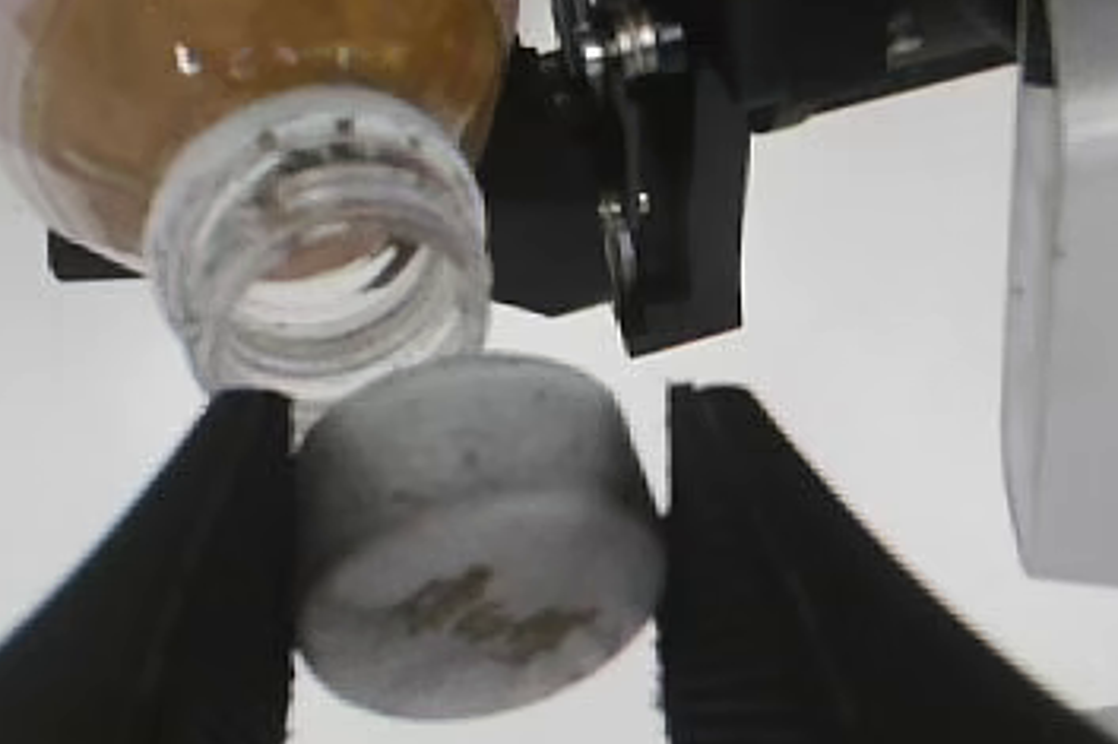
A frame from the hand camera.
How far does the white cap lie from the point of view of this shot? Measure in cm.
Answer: 10.5 cm
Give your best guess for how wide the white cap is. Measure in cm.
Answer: 2.5 cm
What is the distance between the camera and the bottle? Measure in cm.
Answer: 13.6 cm
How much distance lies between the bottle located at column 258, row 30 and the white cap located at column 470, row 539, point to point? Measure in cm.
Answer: 5.2 cm
